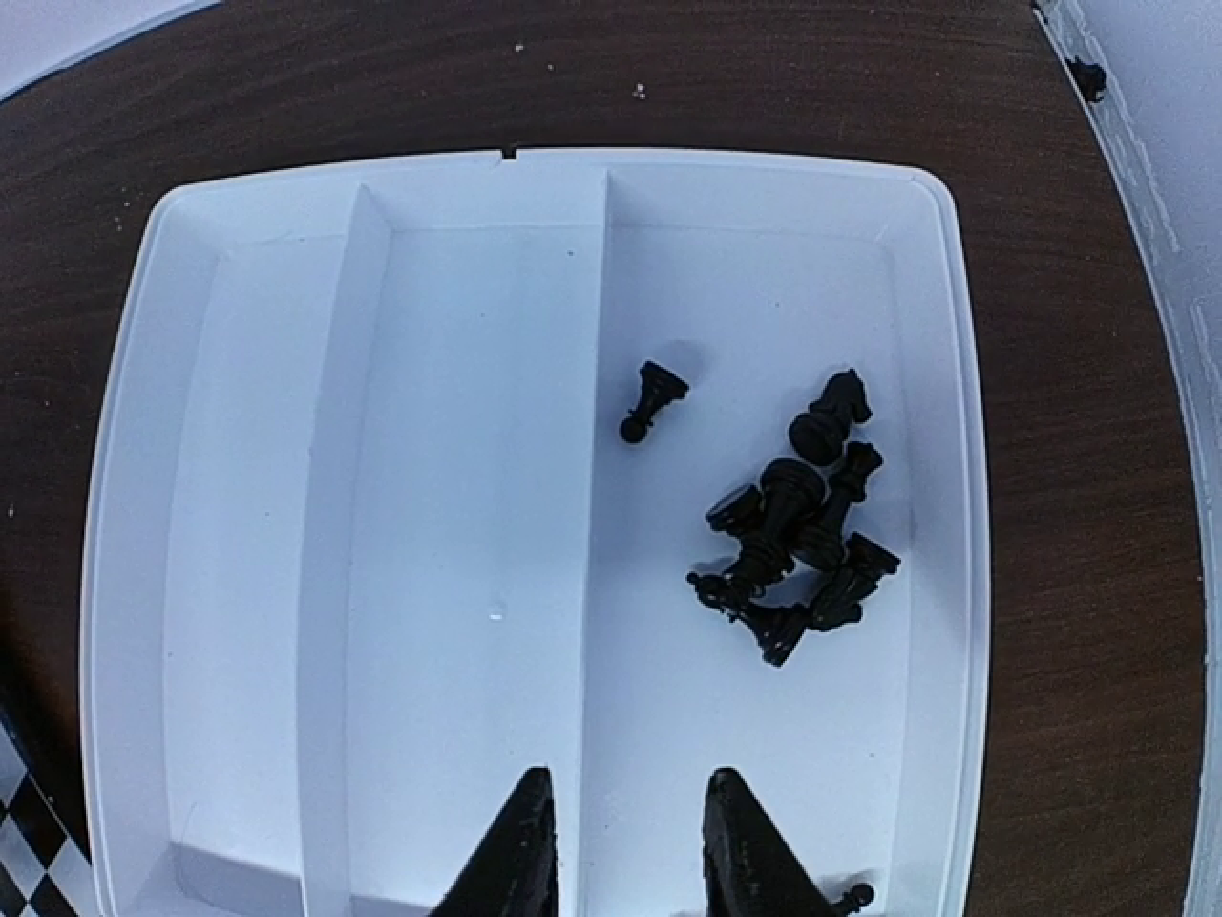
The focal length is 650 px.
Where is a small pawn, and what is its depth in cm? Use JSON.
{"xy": [816, 543], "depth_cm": 17.5}
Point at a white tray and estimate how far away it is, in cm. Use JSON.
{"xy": [388, 562], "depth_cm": 19.3}
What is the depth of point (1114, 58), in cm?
25.3
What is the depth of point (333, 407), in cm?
18.4
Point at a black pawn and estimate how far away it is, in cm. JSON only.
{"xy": [663, 386], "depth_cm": 19.0}
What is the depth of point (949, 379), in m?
0.167
